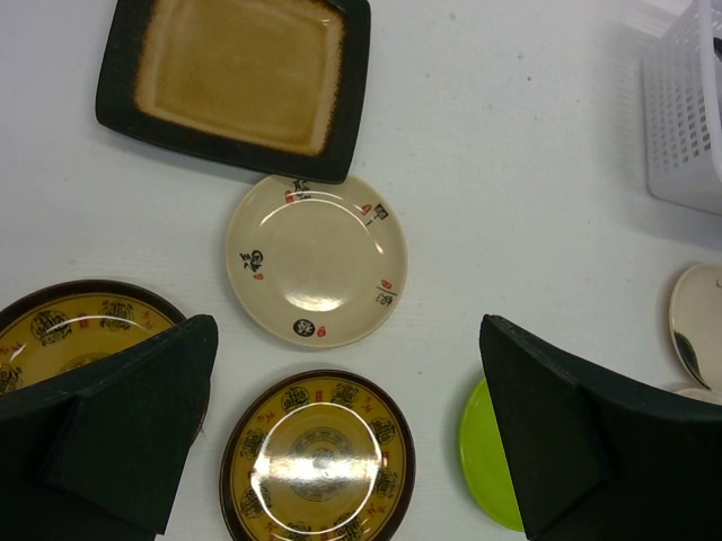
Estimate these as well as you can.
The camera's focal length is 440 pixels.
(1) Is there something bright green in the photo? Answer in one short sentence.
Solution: Yes, there is something bright green in the photo.
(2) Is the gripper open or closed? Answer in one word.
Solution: Open
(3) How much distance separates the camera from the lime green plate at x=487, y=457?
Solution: approx. 382 mm
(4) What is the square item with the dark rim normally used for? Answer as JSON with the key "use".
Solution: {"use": "serving food"}
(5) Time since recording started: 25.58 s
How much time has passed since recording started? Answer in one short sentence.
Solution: 25.58 s have passed since recording started.
